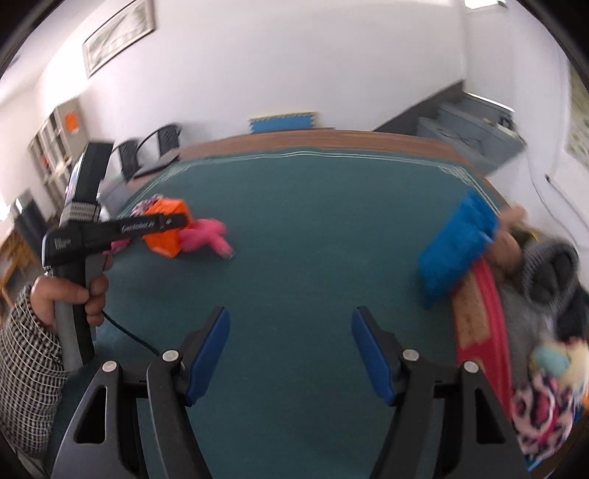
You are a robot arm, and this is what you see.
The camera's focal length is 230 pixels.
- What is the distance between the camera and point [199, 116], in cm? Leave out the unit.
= 173.3
